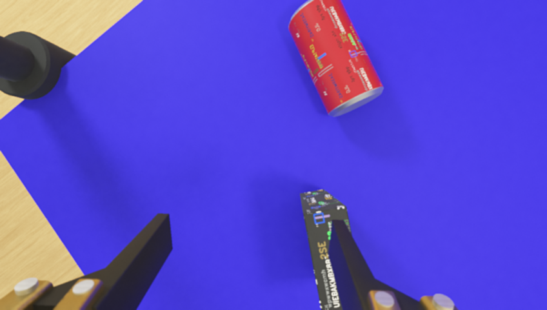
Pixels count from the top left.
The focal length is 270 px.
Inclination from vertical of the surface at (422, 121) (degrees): 90
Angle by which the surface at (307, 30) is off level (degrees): 39
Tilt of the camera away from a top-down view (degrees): 5
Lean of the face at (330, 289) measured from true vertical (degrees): 90
